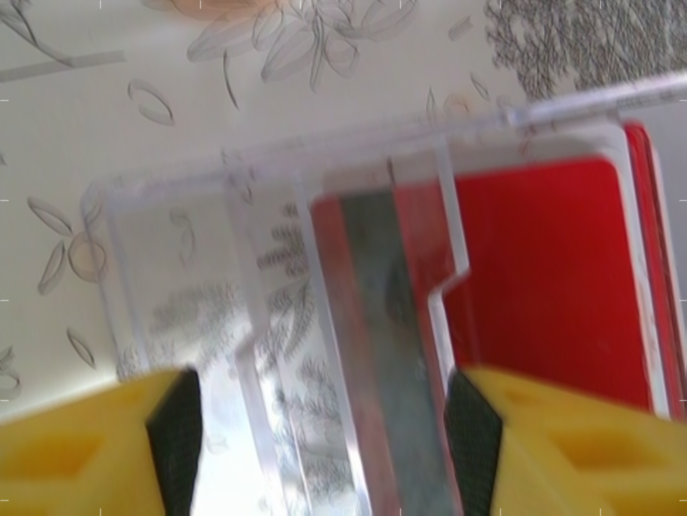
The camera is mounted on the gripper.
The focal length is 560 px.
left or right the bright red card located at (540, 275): right
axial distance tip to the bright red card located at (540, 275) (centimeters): 0.9
